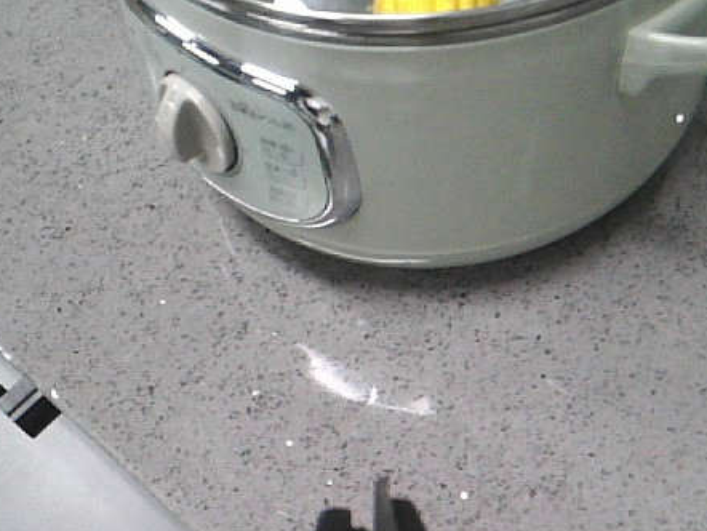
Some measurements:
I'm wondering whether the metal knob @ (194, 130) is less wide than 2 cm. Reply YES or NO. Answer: NO
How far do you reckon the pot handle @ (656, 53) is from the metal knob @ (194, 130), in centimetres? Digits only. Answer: 15.9
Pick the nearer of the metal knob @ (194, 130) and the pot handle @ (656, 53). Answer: pot handle
